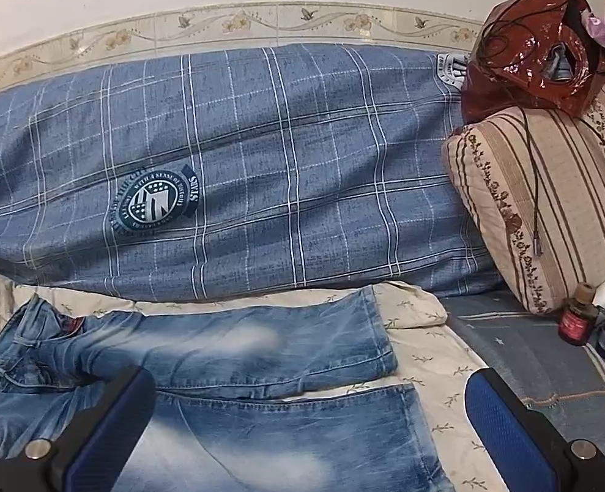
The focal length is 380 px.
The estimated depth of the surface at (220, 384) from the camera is 40.0 cm.
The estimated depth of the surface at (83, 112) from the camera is 58.6 cm.
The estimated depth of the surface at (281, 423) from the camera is 36.6 cm.
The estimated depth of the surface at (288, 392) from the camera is 39.9 cm.
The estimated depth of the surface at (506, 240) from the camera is 49.4 cm.
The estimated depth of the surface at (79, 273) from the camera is 58.3 cm.
